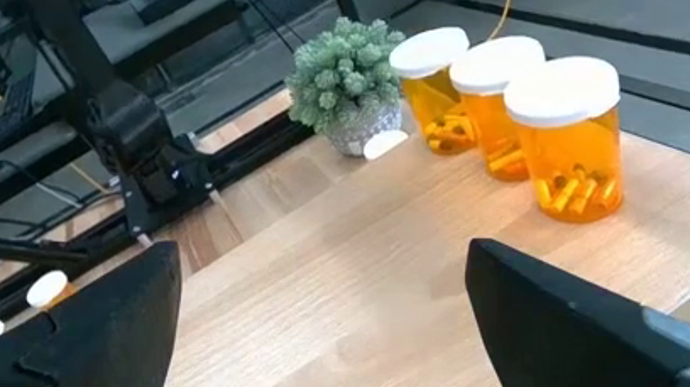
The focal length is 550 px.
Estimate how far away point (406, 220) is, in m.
0.312
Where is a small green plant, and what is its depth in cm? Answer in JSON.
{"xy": [342, 81], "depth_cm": 59.4}
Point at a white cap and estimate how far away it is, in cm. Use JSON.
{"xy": [496, 59], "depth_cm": 28.1}
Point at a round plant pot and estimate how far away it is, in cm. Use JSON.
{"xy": [349, 136], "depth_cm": 61.4}
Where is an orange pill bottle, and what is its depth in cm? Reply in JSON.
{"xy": [564, 93], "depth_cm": 23.3}
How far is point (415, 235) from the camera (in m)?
0.299
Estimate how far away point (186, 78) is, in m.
3.662
